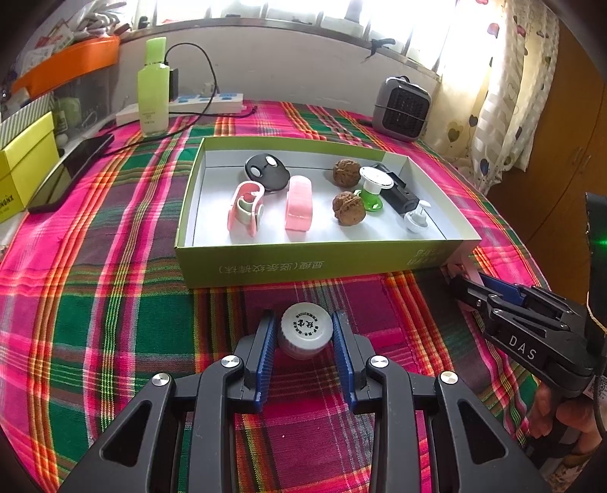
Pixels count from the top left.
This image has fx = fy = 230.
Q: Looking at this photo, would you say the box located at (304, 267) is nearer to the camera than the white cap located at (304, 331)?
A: No.
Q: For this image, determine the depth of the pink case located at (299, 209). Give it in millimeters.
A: 160 mm.
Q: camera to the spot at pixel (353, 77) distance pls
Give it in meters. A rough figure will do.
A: 0.49 m.
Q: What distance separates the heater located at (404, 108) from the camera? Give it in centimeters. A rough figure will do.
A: 37 cm.
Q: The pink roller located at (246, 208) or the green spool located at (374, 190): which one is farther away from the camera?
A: The green spool.
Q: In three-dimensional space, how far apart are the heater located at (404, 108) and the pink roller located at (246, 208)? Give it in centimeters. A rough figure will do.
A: 41 cm.
